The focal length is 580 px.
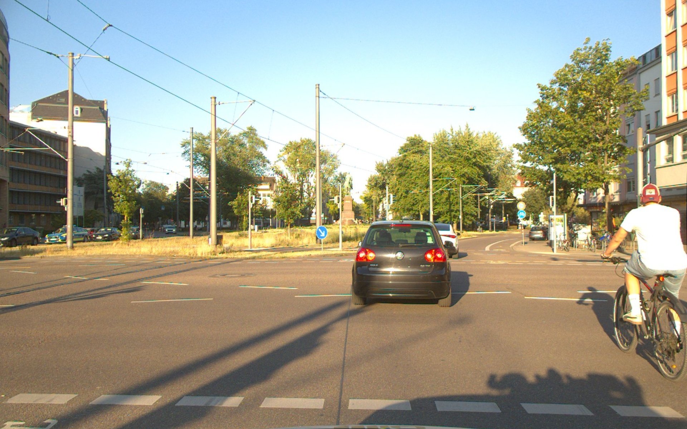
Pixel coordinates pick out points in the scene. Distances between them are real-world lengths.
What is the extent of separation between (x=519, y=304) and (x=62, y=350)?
24.1 ft

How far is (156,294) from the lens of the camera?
470 inches

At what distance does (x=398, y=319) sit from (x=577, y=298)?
13.9 feet

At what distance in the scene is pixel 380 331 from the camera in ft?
25.2

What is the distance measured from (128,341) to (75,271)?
12174mm

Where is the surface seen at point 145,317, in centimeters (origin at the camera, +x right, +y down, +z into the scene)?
(-318, 158, 900)

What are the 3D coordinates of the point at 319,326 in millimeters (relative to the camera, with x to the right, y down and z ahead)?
(-417, 1561, 8177)

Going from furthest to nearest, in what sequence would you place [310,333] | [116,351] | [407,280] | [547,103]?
[547,103] → [407,280] → [310,333] → [116,351]

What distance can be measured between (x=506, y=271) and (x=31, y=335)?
12605 mm

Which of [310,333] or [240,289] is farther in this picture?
[240,289]

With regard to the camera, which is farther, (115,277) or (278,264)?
(278,264)

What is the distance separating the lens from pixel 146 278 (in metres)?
15.8

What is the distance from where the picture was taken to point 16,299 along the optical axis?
37.5 feet

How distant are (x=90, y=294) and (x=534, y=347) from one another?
9245 mm

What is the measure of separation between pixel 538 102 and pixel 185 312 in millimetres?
48702

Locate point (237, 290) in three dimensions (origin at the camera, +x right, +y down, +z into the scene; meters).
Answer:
(-2.43, 1.64, 12.56)

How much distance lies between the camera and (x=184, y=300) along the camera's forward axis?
10964mm

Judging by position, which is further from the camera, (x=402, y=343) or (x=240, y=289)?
(x=240, y=289)

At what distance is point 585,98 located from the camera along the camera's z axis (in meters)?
42.8

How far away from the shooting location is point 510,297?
440 inches

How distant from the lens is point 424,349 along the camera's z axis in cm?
679

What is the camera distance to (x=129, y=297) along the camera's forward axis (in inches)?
453

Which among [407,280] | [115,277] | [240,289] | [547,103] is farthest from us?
[547,103]
